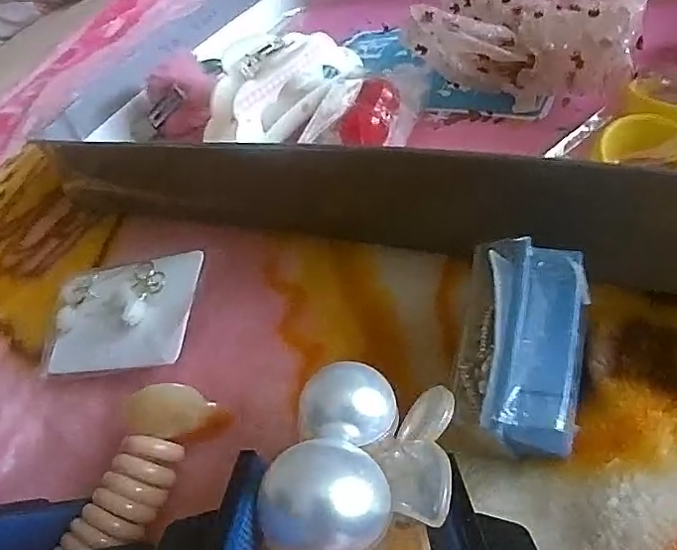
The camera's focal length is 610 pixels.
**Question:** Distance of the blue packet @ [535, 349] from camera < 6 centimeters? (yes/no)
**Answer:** no

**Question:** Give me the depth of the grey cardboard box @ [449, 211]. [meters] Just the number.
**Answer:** 0.159

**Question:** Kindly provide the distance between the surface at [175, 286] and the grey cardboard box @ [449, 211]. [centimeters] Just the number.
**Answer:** 8.7

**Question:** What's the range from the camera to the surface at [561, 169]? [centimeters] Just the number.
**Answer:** 13.0

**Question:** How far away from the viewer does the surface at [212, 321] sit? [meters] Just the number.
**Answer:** 0.191

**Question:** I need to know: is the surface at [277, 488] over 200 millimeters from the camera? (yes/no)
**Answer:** no

